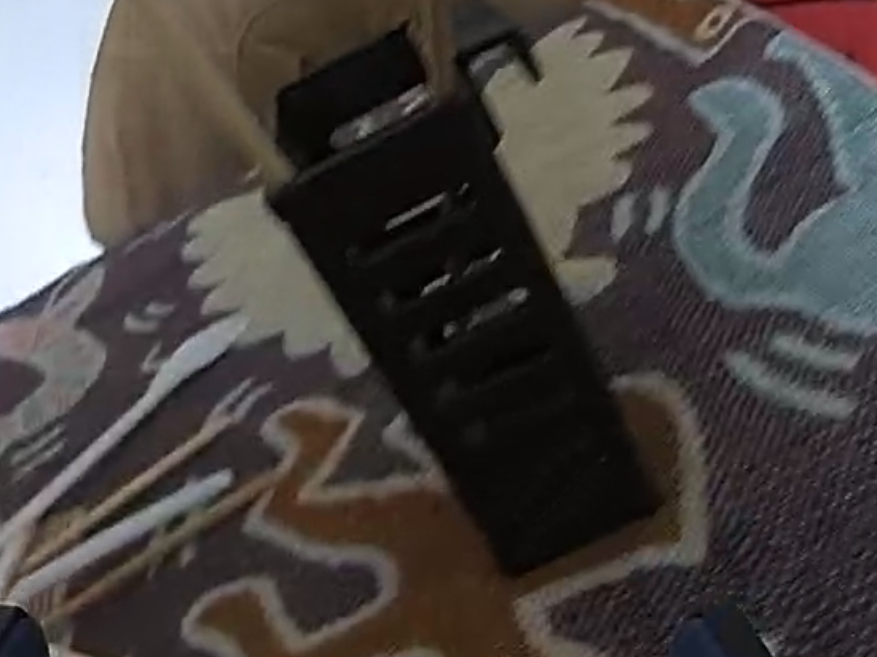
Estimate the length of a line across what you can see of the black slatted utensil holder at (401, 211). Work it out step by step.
Real size ≈ 14.0 cm
Edge pixels: (373, 41), (527, 571)
Size in the image = √((527 − 373)² + (571 − 41)²) = 552 px
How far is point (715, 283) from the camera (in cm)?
29.5
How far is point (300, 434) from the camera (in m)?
0.349
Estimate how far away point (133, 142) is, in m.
0.802
